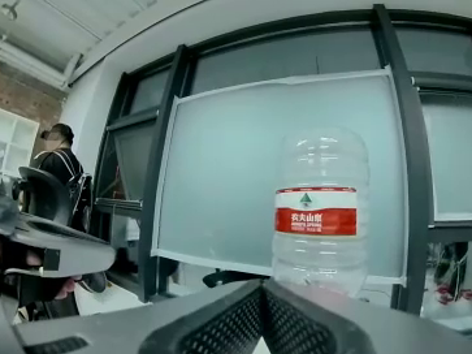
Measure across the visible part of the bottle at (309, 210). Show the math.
Physical size ~ 19.6 cm
Opposite edges: (275, 210), (366, 212)
Size in pixels = sqrt((366 - 275)**2 + (212 - 210)**2) = 91 px
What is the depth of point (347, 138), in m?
0.414
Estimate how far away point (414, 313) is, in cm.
67.9
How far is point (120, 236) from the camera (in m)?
1.481
